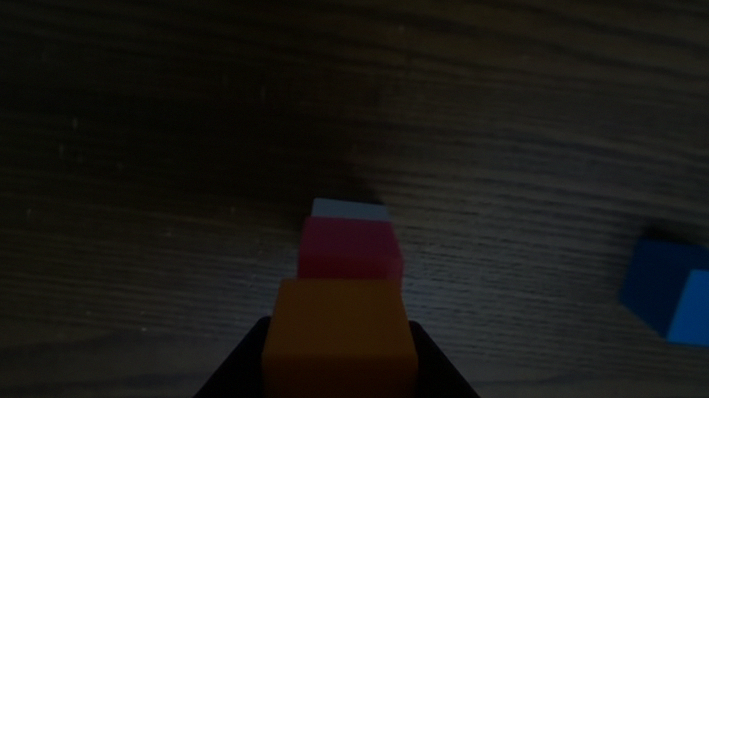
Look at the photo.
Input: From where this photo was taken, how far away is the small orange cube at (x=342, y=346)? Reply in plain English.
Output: I'd estimate 7.7 cm.
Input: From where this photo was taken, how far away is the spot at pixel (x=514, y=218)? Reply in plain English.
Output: That's 16.0 cm.
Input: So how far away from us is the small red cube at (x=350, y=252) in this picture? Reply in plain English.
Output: It's about 10.5 cm away.
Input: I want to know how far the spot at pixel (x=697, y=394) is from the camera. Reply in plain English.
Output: 18.5 cm, roughly.
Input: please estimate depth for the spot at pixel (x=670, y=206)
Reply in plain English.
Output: Approximately 16.1 cm.
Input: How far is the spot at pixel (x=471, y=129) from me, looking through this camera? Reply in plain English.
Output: That's 15.0 cm.
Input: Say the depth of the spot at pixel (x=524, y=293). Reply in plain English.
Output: Close to 16.8 cm.
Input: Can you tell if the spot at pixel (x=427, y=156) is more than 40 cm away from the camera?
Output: no
